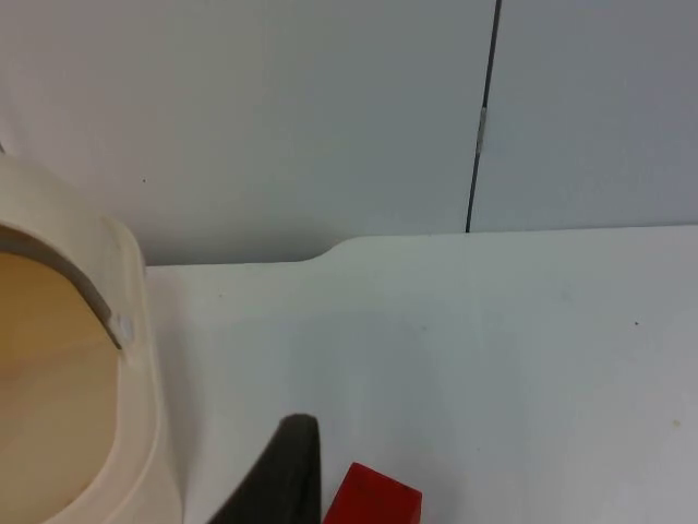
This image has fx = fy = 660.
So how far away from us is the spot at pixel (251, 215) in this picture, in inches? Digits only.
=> 24.3
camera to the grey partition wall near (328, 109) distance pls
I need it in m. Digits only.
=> 0.524
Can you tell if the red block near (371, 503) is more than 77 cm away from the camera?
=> no
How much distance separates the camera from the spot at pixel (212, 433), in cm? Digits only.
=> 51.2
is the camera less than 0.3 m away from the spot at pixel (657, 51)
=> no
